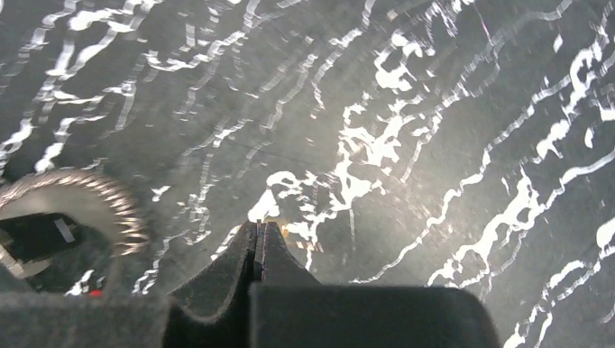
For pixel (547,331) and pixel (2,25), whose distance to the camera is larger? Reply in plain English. Pixel (2,25), by depth.
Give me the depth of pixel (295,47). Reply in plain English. 30.0 centimetres.
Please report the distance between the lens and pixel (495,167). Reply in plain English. Around 28.5 centimetres.
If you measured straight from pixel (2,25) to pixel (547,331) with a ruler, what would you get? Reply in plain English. Close to 49.2 centimetres.
